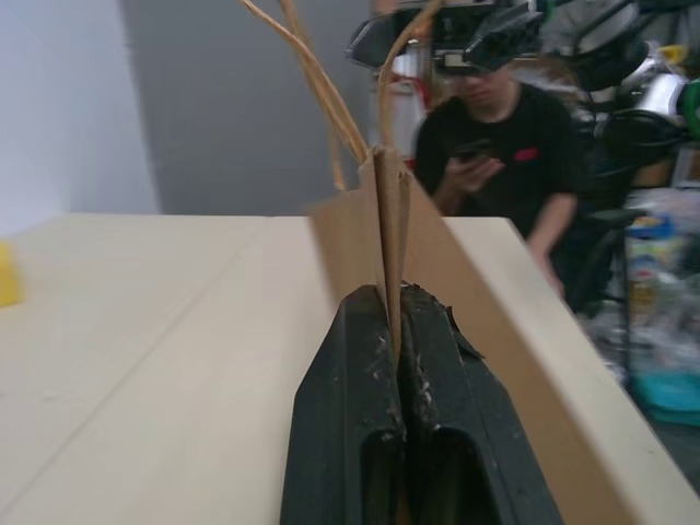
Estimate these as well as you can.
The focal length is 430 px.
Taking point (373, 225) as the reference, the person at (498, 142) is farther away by 84 centimetres.
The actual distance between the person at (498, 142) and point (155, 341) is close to 79 centimetres.
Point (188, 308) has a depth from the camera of 47 centimetres.
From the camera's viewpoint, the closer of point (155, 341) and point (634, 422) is point (634, 422).
